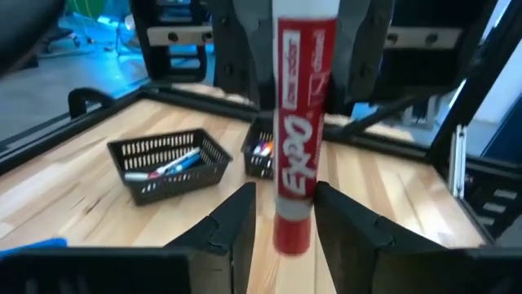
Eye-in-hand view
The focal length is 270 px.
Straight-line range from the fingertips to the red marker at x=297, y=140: 0.029 meters.
